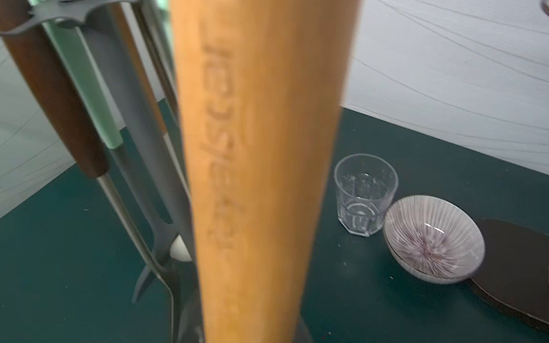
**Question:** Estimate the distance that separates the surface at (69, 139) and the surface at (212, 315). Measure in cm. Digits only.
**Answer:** 16.1

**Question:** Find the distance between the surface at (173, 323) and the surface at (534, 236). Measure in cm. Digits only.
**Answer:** 48.2

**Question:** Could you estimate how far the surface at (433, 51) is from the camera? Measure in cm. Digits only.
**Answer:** 56.9

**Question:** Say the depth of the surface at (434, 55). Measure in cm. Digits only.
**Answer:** 57.2

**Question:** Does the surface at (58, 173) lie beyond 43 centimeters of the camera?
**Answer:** yes

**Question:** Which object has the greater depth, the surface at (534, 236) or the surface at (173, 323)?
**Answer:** surface at (534, 236)

